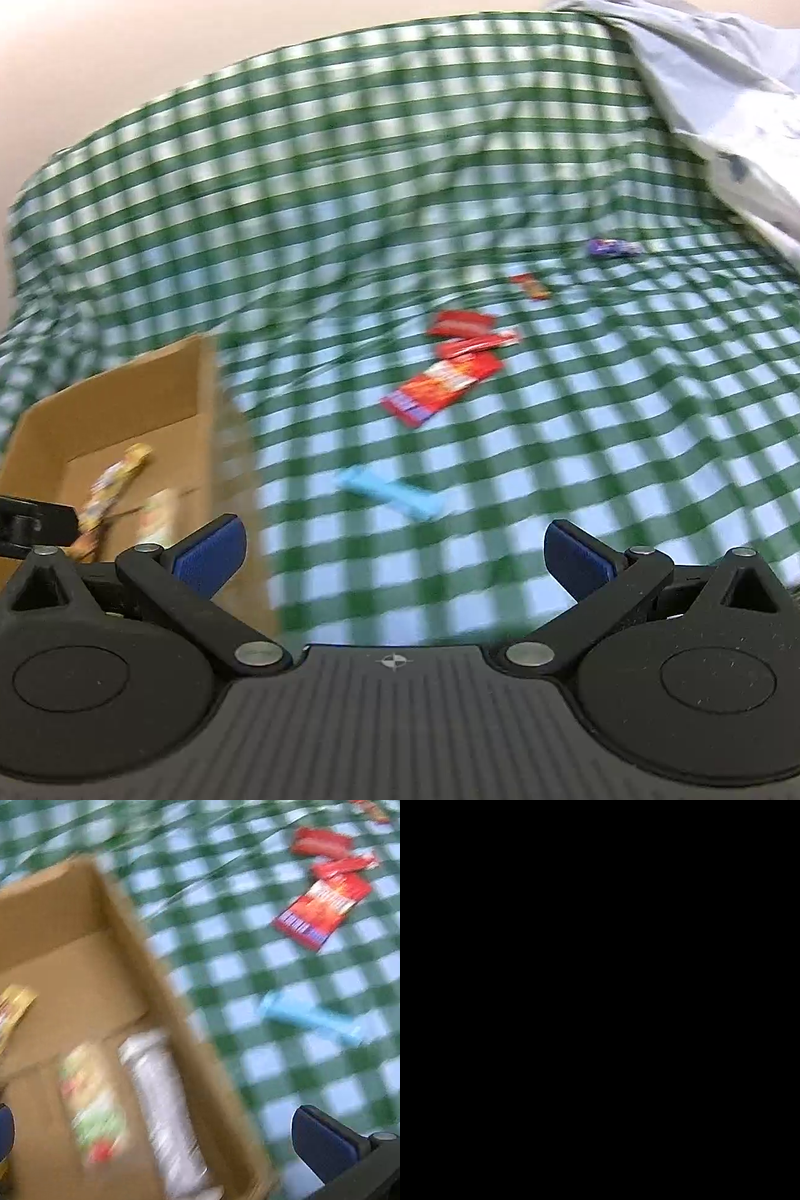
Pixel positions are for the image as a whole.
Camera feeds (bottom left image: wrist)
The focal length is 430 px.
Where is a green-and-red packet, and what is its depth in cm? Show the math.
Pixel: (94, 1110)
Edges: (67, 1112), (119, 1095)
Apparent span = √((119 − 67)² + (1112 − 1095)²) = 55 px
Actual span ≈ 4.5 cm
Distance = focal length × actual span / apparent span = 430 × 4.5 / 55 = 35.2 cm
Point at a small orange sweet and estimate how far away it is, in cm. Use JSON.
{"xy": [370, 808], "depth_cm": 55.6}
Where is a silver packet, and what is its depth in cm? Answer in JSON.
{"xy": [168, 1115], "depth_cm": 34.0}
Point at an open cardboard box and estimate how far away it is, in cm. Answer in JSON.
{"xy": [164, 992], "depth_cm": 32.1}
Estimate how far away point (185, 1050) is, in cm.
33.7
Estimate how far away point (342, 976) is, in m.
0.429
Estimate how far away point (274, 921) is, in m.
0.475
